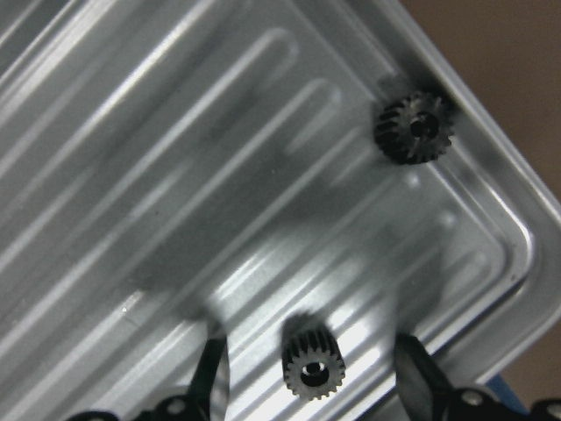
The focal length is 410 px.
**How far is pixel [138, 150] from pixel [53, 401] (cm)?**
The straight-line distance between pixel [138, 150] and pixel [53, 401] is 9.7 centimeters.

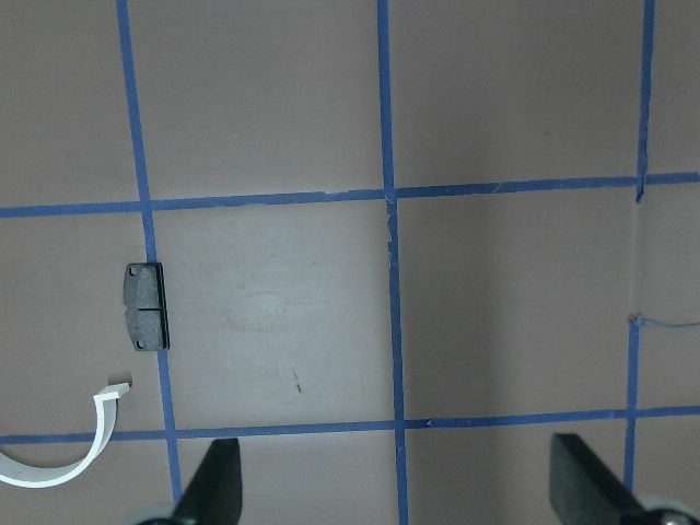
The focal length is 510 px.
**How far is pixel [591, 236] from pixel [489, 467] (cm)?**
The straight-line distance between pixel [591, 236] and pixel [489, 467] is 27.0 centimeters.

